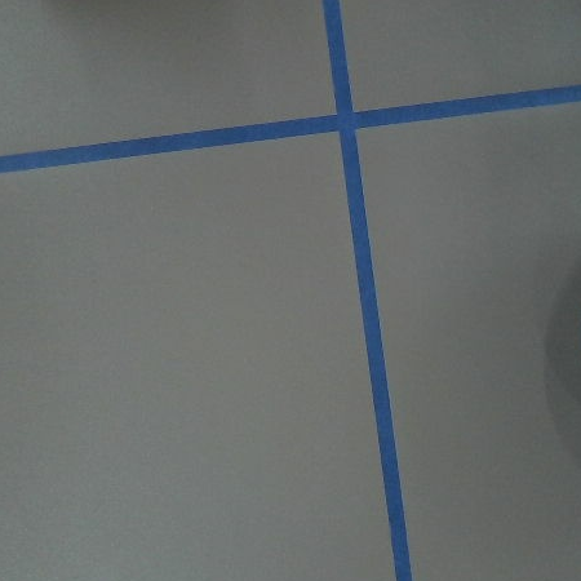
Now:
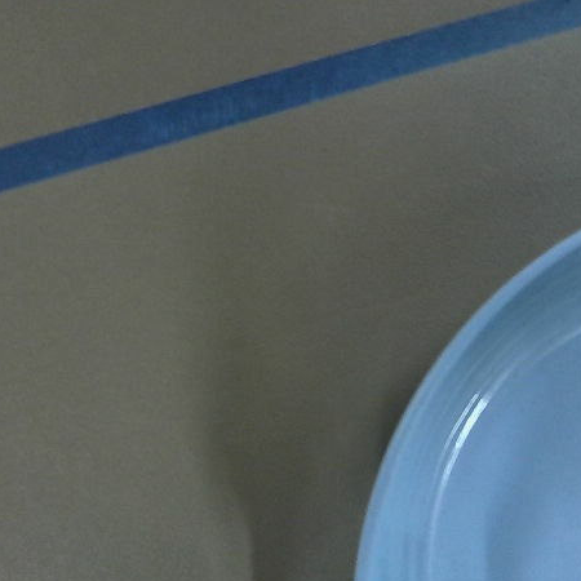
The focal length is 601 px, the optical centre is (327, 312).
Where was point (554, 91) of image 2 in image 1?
out of view
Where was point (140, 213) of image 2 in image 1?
[527, 130]
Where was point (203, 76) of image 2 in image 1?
[563, 81]
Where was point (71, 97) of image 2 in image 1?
[511, 81]
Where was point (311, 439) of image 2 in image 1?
[574, 237]
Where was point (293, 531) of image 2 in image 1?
[559, 275]
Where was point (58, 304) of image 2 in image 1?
[488, 160]
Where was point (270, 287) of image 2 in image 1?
[571, 170]
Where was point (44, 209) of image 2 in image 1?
[492, 122]
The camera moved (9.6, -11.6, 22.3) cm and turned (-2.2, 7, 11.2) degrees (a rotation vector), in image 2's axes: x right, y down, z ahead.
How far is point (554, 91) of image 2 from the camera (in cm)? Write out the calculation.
Same point in image 1: out of view, so can't triangulate
Depth by eye ≈ 15.8 cm
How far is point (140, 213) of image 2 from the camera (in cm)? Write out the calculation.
Same point in image 1: (527, 130)
Lens distortion: small
Corrected for the turn = (527, 130) rotated by (2.2, -7, -11.2) degrees = (411, 82)
Shift in x = 411 - 140 = 271 px
Pixels from centre = 411 - 327 = 84 px
Depth = (focal length · move right - pixels from centre · move ahead) / shift = (601 · 9.6 - 84 · 22.3) / 271 = (5769.6 - 1873.2) / 271 = 3896.4 / 271 = 14.4 cm
